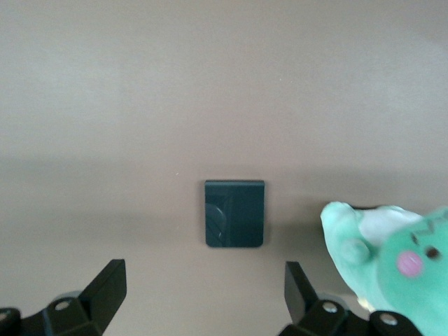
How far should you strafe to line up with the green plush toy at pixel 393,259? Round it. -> Right 14 centimeters
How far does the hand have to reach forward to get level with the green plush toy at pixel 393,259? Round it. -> 4 centimeters
